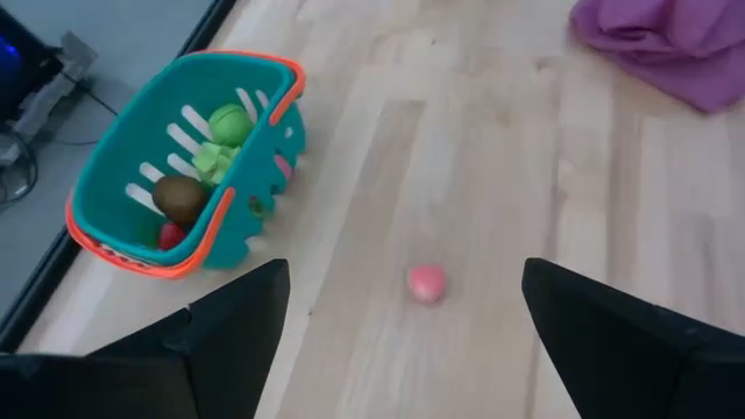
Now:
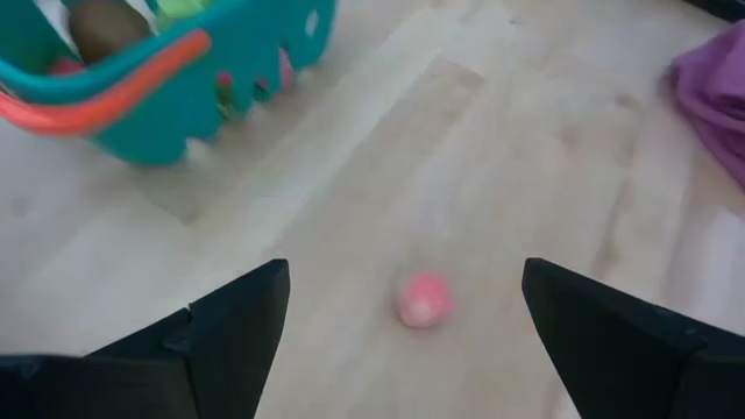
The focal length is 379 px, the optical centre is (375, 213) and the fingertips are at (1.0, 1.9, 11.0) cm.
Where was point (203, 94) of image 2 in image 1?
[244, 214]
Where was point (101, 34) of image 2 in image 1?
[178, 203]
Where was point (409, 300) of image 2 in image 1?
[414, 286]
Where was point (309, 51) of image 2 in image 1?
[295, 147]
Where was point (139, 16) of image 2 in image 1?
[190, 179]
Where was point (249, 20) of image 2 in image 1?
[251, 162]
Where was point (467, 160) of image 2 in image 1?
[430, 170]
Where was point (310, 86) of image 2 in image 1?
[307, 167]
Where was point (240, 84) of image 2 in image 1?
[262, 194]
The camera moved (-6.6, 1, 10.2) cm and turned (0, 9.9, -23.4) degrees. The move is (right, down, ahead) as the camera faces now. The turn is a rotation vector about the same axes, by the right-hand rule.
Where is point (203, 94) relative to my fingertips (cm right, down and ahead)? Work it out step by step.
In image 1: (244, 214)
Lens distortion: small
With the camera's turn undone = (244, 214) rotated by (0, -9.9, 23.4) degrees = (179, 144)
Parallax in y = 144 − 94 = 50 px
Pixels from centre = 144 − 213 = -69 px
Depth = (focal length × move down − pixels from centre × move ahead) ÷ parallax = (379 × 1 − (-69) × 10.2) ÷ 50 = (379 − (-703.8)) ÷ 50 = 1082.8 ÷ 50 = 21.7 cm
Right of the camera = (x − centre x) × depth ÷ focal length = (203 − 375) × 21.7 ÷ 379 = -9.8 cm
Down from the camera = (y − centre y) × depth ÷ focal length = (94 − 213) × 21.7 ÷ 379 = -6.8 cm
From the fingertips = (right, down, depth) − fingertips = (-9.8, -6.8, 21.7) − (1.0, 1.9, 11.0) = (-10.8, -8.7, 10.7) cm
Would the fingertips close on that exact spot? no
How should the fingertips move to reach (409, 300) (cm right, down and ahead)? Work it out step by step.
In image 1: (414, 286)
Lens distortion: small
With the camera's turn undone = (414, 286) rotated by (0, -9.9, 23.4) degrees = (318, 283)
Parallax in x = 318 − 409 = -91 px
Pixels from centre = 318 − 375 = -57 px
Depth = (focal length × move right − pixels from centre × move ahead) ÷ parallax = (379 × (-6.6) − (-57) × 10.2) ÷ (-91) = (-2501.4 − (-581.4)) ÷ (-91) = -1920 ÷ (-91) = 21.1 cm
Right of the camera = (x − centre x) × depth ÷ focal length = (409 − 375) × 21.1 ÷ 379 = 1.9 cm
Down from the camera = (y − centre y) × depth ÷ focal length = (300 − 213) × 21.1 ÷ 379 = 4.8 cm
From the fingertips = (right, down, depth) − fingertips = (1.9, 4.8, 21.1) − (1.0, 1.9, 11.0) = (0.9, 2.9, 10.1) cm
Would the fingertips close on that exact spot? no
